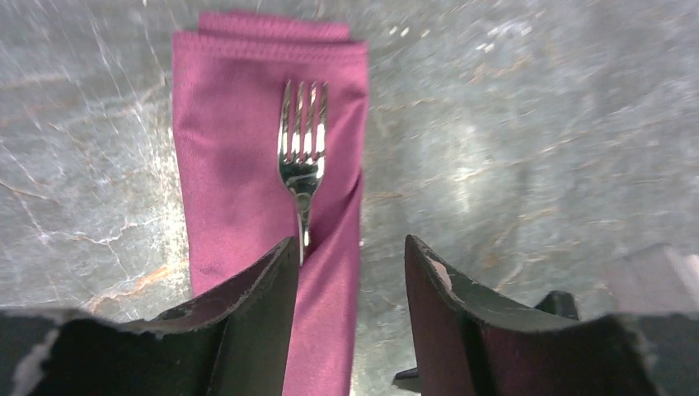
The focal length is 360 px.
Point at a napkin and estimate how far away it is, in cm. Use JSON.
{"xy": [248, 51], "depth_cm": 16.7}
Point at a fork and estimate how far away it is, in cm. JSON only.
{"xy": [302, 154], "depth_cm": 19.1}
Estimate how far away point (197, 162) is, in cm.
17.5
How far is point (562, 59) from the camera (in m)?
0.250
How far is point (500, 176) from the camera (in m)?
0.256
